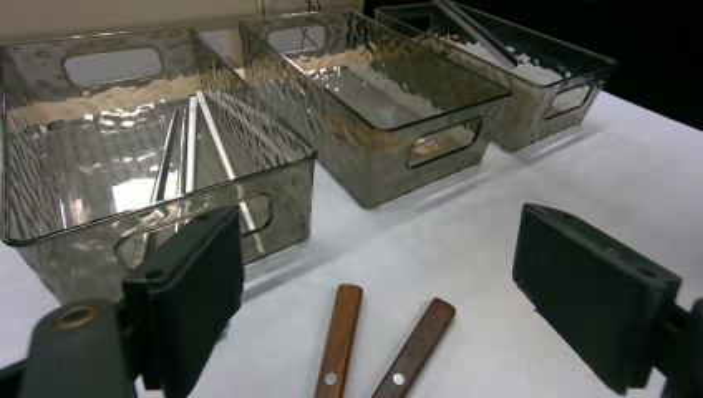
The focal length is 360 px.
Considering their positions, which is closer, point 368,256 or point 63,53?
point 368,256

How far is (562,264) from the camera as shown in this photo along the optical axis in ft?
0.260

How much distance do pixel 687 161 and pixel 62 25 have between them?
2.581ft

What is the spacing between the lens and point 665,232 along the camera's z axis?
0.311 m

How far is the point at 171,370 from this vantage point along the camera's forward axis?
65 mm

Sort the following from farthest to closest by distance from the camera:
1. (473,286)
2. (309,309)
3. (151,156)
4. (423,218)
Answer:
(151,156), (423,218), (473,286), (309,309)

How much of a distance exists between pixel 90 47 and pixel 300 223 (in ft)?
0.887

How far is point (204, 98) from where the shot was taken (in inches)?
15.57

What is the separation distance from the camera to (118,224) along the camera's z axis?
6.68 inches

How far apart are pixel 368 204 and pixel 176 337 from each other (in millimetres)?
237

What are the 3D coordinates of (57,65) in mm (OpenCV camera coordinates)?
(-268, -122, 325)

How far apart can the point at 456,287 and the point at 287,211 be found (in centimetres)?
12.7

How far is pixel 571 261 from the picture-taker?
0.077 m

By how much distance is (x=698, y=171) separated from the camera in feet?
1.288

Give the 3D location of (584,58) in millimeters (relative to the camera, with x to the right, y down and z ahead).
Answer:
(277, -168, 425)

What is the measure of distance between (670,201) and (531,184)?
13.7 cm

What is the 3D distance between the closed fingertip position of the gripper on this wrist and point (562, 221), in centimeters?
5.0

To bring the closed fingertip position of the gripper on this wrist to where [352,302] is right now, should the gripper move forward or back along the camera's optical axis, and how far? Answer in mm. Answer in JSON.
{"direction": "forward", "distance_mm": 108}

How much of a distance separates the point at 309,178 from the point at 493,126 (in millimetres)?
194

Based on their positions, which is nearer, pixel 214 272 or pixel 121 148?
pixel 214 272

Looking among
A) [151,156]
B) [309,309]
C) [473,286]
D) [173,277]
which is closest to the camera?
[173,277]

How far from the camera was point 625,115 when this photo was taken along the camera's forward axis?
484mm

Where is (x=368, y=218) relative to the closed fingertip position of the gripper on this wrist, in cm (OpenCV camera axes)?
(0.5, 0.8, 17.8)

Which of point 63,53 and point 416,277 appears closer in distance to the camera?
point 416,277

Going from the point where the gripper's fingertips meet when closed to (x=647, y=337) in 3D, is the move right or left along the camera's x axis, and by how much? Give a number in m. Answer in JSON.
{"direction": "right", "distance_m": 0.043}

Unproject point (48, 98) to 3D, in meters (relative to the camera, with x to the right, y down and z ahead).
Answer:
(-0.285, -0.095, 0.336)

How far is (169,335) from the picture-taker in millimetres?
63
